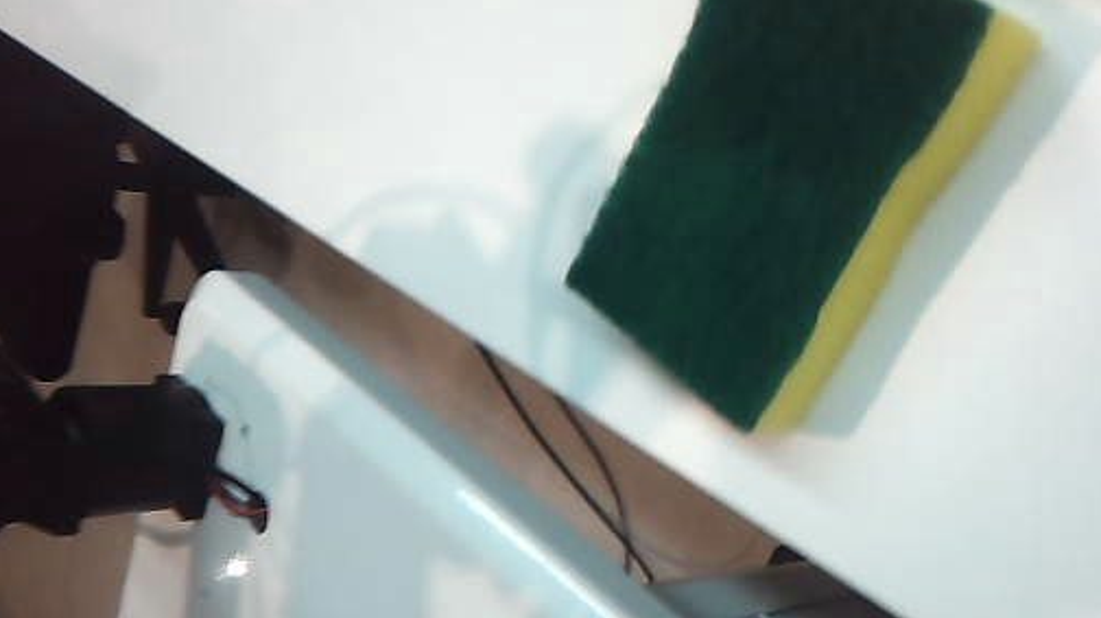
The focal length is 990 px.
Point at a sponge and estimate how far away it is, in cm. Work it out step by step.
Pixel: (804, 164)
Opposite edges: (663, 89), (903, 241)
Apparent span = sqrt((903 - 663)^2 + (241 - 89)^2) = 284 px
True span: about 6.9 cm
Distance = focal length * true span / apparent span = 990 * 6.9 / 284 = 24.1 cm
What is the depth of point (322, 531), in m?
0.420
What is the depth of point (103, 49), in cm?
53.1
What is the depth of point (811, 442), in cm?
25.6
